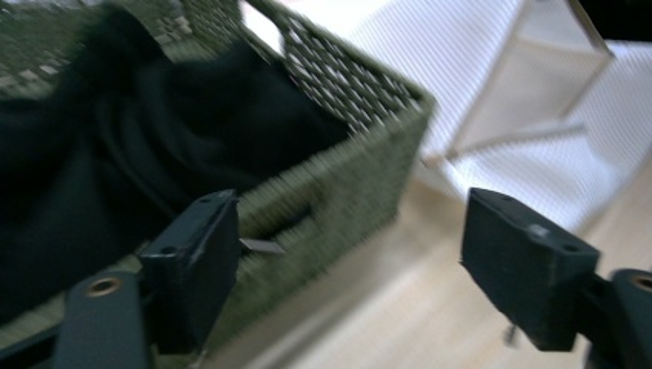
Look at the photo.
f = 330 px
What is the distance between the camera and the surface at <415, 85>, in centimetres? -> 20.1 centimetres
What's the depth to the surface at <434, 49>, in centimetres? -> 29.9 centimetres
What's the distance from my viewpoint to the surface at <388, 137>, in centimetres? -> 18.3 centimetres
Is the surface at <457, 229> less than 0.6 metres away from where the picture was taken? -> Yes
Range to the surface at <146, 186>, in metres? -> 0.231 metres
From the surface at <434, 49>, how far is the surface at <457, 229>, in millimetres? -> 161 millimetres
